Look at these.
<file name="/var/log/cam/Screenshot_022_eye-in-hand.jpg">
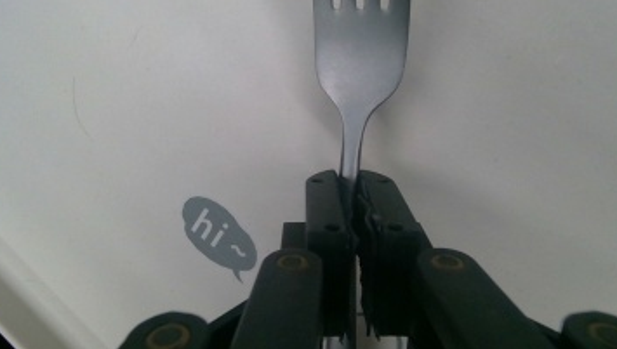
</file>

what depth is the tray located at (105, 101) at 13.8 centimeters.
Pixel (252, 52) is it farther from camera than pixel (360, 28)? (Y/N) Y.
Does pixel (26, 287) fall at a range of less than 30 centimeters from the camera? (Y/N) Y.
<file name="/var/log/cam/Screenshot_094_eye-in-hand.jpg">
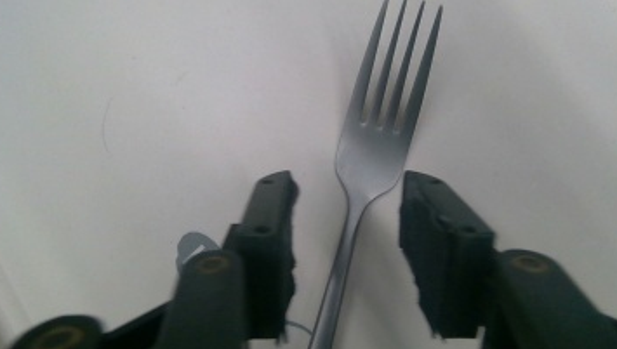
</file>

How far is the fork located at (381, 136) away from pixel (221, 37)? 7.3 centimeters.
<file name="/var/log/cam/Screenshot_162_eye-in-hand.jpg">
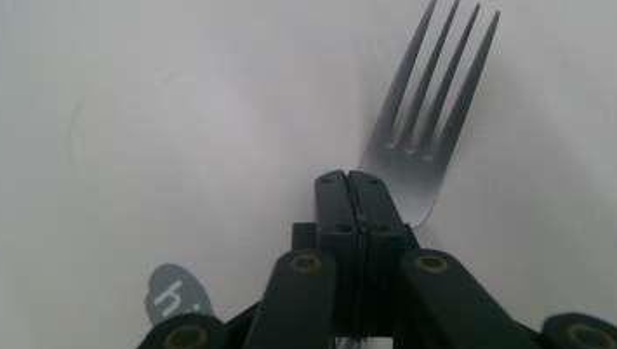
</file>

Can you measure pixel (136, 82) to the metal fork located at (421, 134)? 9.5 centimeters.
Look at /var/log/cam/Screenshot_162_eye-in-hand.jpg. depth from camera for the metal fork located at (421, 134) 11.8 centimeters.
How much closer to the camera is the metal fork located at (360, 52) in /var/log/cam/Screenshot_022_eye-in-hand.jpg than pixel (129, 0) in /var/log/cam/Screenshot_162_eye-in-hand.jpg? 4.3 centimeters.
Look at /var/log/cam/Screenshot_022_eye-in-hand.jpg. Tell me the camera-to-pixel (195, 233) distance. 13.6 centimeters.
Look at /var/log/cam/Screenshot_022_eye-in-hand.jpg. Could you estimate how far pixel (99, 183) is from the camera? 14.2 centimeters.
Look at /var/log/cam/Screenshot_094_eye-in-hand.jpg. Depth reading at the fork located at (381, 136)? 13.7 centimeters.
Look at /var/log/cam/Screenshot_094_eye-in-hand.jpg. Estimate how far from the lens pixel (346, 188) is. 13.8 centimeters.
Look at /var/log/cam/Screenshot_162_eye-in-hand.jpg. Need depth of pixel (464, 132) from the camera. 11.7 centimeters.
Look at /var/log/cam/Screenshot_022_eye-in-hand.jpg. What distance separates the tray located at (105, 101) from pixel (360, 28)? 9.9 centimeters.
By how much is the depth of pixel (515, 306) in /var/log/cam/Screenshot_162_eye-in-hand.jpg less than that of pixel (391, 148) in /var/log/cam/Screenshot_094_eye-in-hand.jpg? 2.9 centimeters.
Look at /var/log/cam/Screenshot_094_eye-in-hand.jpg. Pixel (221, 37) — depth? 14.7 centimeters.
